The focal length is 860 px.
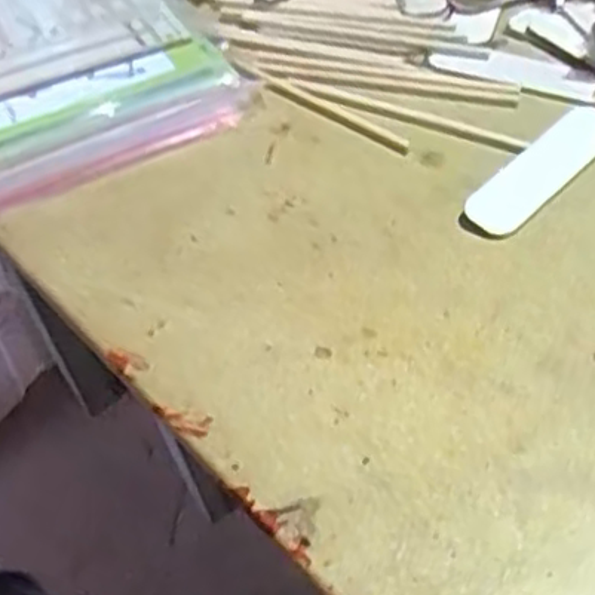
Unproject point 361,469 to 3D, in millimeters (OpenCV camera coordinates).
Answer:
(24, 65, 321)

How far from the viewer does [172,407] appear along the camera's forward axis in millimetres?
354

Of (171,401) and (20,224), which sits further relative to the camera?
(20,224)

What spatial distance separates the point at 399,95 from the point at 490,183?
0.306ft

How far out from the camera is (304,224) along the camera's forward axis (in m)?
0.42

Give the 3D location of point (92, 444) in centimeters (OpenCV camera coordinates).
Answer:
(-28.5, 21.1, 124.4)

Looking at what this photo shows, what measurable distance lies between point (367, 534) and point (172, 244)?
7.18 inches

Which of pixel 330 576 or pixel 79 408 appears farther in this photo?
pixel 79 408

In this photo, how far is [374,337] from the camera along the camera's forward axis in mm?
367

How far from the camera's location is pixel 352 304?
0.38 metres

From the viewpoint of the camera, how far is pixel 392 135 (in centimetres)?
46.5

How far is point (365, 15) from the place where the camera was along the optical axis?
0.54 metres

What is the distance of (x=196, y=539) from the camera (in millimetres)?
1099

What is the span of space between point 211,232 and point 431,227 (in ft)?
0.34

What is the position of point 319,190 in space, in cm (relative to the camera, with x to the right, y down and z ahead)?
(1.2, -5.0, 44.2)

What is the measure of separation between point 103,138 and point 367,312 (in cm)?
18.1

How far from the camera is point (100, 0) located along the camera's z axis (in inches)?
21.87

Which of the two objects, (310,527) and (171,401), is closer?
(310,527)

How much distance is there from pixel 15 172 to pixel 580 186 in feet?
0.91

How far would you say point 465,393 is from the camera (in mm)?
340

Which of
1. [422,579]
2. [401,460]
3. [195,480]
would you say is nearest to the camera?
[422,579]

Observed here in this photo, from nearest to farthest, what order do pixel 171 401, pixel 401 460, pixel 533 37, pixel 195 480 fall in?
pixel 401 460 < pixel 171 401 < pixel 533 37 < pixel 195 480

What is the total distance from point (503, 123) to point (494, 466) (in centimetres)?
21.9
